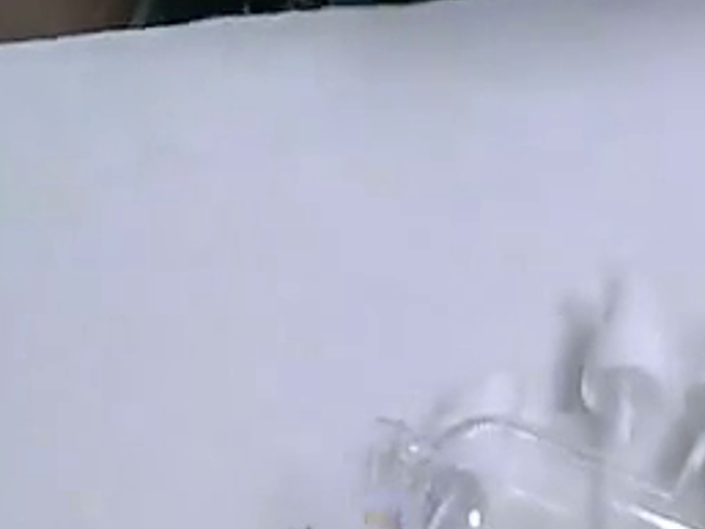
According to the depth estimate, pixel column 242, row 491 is 0.342 metres from the camera.
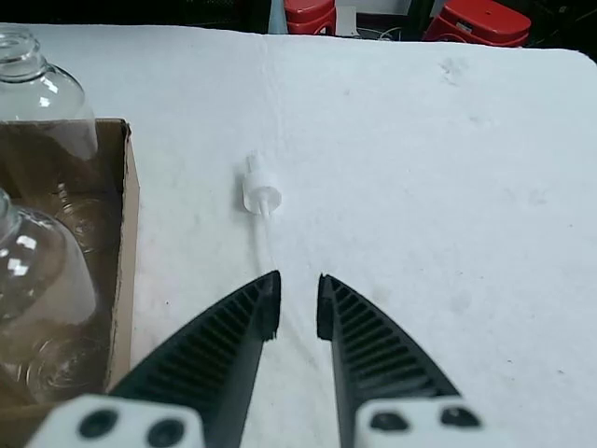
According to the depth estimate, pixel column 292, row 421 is 0.206 metres from the camera.
